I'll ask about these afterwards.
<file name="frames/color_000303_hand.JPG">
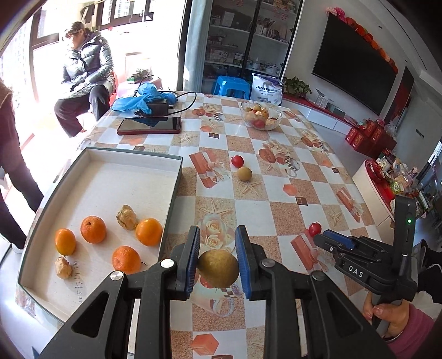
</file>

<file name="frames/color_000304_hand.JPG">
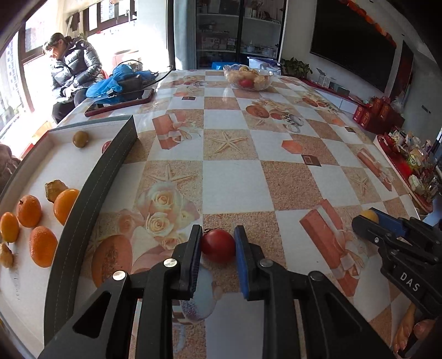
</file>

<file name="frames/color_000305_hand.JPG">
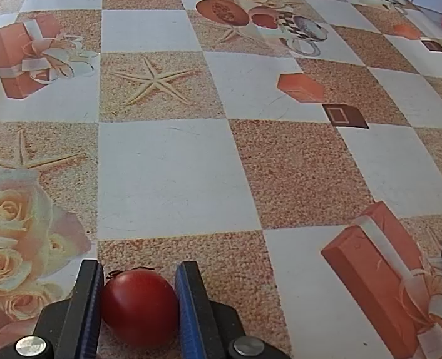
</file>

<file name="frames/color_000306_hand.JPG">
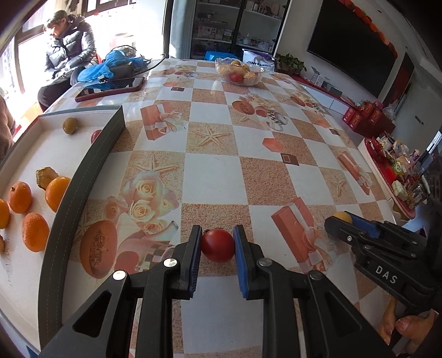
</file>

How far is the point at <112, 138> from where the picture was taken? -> 17.2 centimetres
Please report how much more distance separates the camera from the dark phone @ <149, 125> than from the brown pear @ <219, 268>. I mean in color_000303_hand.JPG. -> 28.1 centimetres
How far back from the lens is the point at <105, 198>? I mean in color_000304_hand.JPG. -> 14.3 centimetres
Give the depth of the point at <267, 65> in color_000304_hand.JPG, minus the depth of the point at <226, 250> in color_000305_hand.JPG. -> 114.7 centimetres
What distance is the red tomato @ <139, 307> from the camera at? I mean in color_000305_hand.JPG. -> 10.1 centimetres
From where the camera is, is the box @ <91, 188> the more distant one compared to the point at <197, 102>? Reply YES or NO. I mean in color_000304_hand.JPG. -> NO
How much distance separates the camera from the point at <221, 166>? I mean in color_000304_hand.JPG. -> 17.6 centimetres
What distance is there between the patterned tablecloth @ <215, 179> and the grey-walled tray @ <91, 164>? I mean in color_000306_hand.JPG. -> 13.2 centimetres
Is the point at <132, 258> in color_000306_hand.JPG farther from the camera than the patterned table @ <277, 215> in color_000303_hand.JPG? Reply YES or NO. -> NO
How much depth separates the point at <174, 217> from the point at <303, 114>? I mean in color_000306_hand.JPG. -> 17.9 centimetres
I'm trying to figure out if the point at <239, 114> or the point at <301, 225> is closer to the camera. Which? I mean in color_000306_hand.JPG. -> the point at <301, 225>
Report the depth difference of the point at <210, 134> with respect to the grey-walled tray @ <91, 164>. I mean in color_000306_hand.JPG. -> 8.0 centimetres
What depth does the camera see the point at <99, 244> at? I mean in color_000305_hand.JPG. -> 13.2 centimetres
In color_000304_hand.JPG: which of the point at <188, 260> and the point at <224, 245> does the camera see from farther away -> the point at <224, 245>
